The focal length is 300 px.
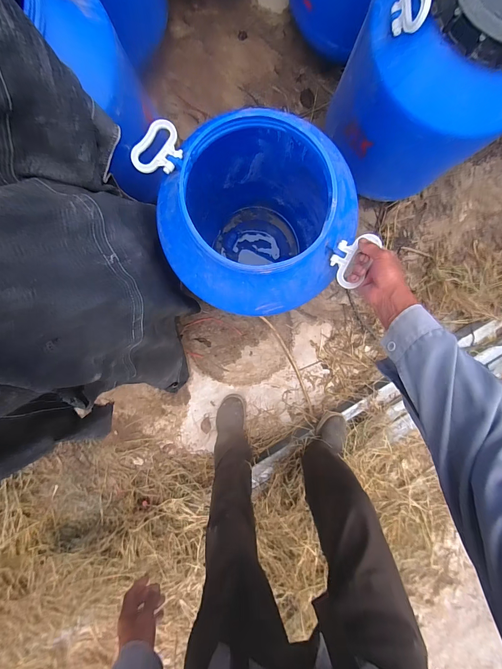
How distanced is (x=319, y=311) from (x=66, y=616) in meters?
1.269

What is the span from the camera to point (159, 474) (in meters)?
1.061

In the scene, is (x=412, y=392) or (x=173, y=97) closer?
(x=412, y=392)

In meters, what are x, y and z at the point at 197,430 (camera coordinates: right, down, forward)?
(-0.190, 0.345, 1.078)

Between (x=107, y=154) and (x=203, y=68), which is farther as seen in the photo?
(x=203, y=68)

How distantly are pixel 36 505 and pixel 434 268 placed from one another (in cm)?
156.4

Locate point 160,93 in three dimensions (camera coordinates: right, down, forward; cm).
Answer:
(-25.6, -68.5, 85.2)

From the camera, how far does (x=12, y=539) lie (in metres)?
1.013

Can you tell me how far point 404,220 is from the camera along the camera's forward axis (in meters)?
0.972

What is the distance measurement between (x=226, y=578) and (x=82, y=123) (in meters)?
0.814

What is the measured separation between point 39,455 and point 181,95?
0.976 metres

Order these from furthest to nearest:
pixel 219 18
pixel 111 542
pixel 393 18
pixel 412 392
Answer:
pixel 111 542 > pixel 219 18 > pixel 393 18 > pixel 412 392

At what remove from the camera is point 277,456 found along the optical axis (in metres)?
1.040

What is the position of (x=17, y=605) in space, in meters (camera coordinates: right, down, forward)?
(-0.723, 0.840, 0.932)

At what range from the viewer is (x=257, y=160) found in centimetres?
72.4

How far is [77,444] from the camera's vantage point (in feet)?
3.442

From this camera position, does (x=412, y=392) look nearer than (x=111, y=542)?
Yes

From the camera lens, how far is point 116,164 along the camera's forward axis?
659mm

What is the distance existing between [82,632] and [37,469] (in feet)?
1.979

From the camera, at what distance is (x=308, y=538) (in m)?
0.953

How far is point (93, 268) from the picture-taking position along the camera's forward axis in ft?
1.662

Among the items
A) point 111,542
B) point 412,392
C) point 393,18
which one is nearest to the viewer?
point 412,392

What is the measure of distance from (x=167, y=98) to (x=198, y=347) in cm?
74.6
